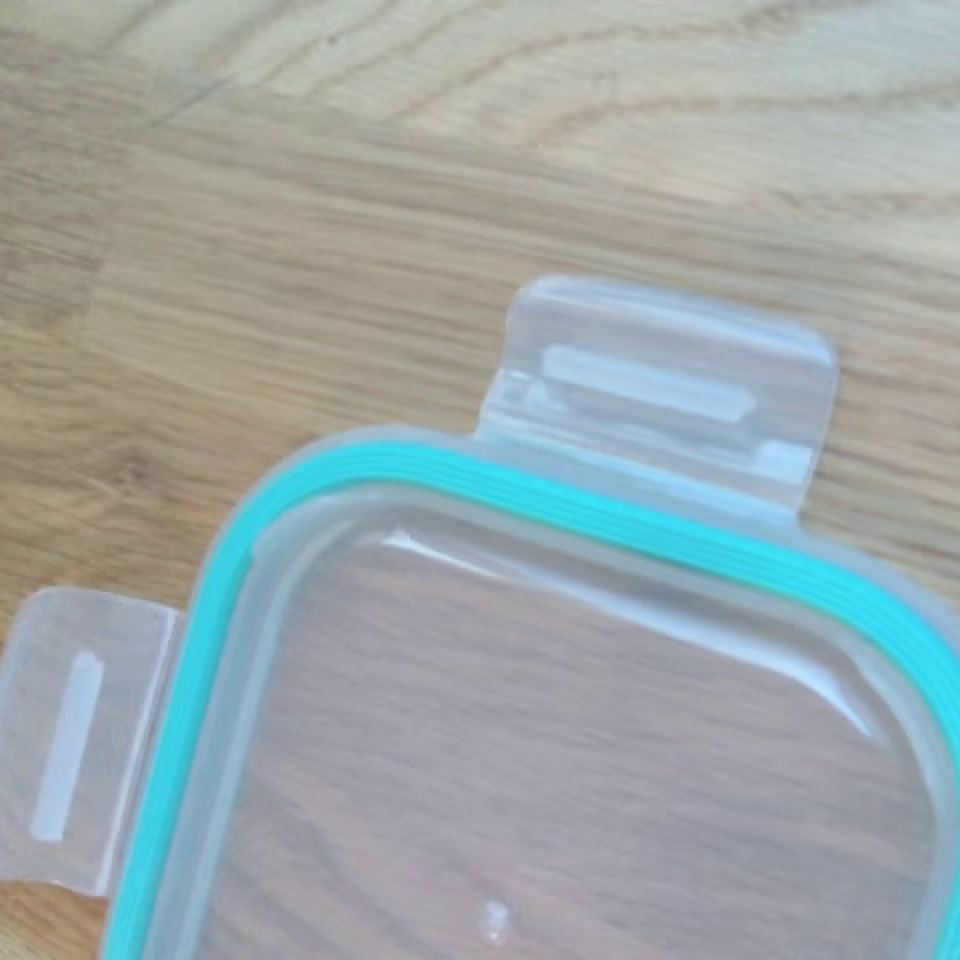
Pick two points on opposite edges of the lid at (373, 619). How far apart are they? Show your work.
True size ≈ 14.2 cm
Edges: (19, 619), (949, 619)
Size in pixels = 949 - 19 = 930 px
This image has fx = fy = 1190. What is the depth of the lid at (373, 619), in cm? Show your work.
Depth = focal length · true size / size in pixels = 1190 · 14.2 / 930 = 18.2 cm
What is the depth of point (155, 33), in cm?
20.8
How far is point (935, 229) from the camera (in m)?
0.158
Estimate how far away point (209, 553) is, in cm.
19.1
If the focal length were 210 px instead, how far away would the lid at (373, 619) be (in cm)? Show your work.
Depth = focal length · true size / size in pixels = 210 · 14.2 / 930 = 3.2 cm
